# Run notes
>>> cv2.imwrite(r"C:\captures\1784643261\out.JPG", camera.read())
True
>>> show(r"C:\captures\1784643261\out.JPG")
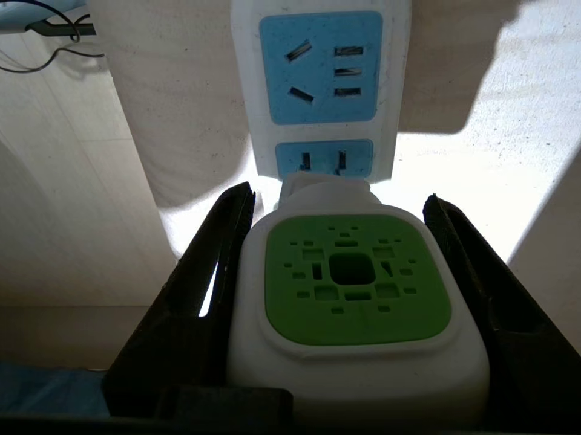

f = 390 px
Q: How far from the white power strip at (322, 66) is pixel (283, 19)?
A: 0.7 inches
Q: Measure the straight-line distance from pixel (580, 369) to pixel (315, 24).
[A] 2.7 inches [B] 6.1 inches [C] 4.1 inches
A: [C] 4.1 inches
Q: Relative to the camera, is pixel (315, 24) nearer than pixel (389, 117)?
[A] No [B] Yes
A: [B] Yes
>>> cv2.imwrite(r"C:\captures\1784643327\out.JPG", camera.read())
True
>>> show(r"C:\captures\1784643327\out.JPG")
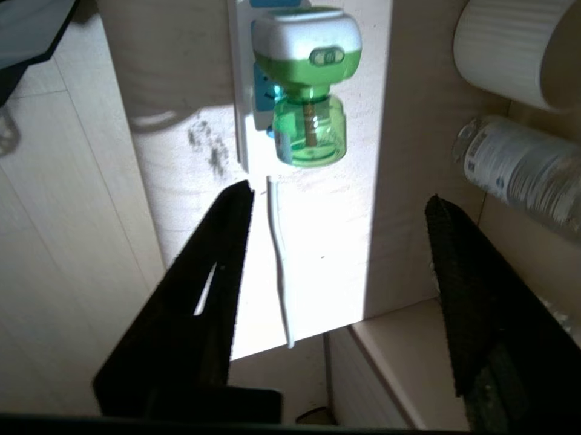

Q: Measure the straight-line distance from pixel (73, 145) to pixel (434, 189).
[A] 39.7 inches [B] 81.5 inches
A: [A] 39.7 inches
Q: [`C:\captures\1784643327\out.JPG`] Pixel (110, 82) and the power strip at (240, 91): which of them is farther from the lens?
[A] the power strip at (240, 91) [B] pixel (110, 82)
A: [B] pixel (110, 82)
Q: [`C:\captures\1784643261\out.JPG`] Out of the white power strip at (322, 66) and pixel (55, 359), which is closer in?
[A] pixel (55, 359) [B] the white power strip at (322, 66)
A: [B] the white power strip at (322, 66)
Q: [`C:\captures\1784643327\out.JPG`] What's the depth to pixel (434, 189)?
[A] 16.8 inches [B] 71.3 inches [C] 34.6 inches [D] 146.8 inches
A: [A] 16.8 inches
